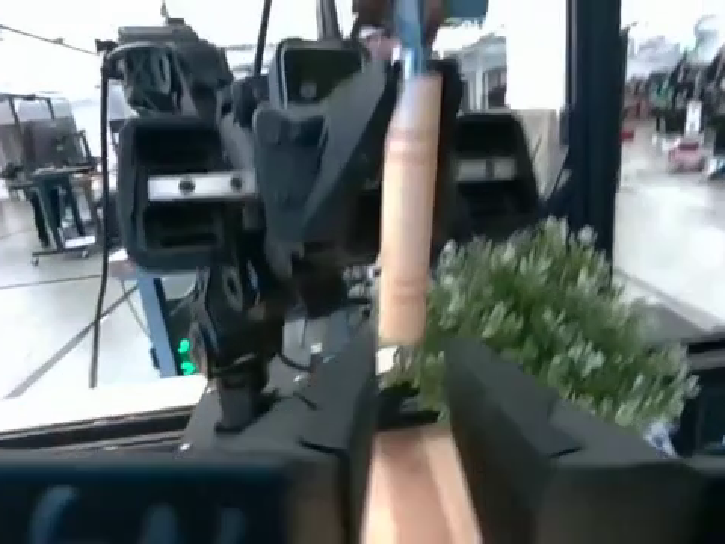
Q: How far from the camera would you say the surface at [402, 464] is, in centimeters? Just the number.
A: 46.7
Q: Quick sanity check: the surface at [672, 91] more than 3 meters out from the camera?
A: Yes
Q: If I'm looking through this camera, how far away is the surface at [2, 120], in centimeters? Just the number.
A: 450.9
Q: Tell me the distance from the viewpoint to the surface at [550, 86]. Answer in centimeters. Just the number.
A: 45.4
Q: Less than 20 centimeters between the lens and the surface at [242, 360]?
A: No
